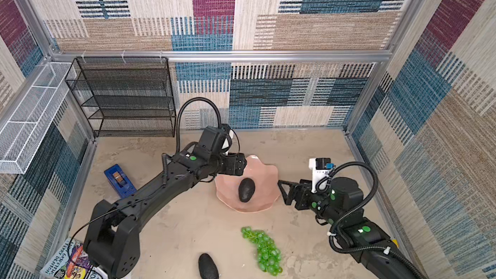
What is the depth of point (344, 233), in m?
0.590
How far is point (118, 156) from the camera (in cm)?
115.3
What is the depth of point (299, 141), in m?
1.196
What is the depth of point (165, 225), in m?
0.952
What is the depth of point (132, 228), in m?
0.463
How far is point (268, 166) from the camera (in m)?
1.041
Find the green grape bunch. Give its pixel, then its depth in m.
(269, 258), 0.829 m
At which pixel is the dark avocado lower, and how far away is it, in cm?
(208, 271), 79.7 cm
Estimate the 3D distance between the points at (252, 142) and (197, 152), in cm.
56.8
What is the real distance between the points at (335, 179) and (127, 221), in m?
0.468
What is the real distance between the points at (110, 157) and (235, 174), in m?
0.622
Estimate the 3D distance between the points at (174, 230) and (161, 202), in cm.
42.2
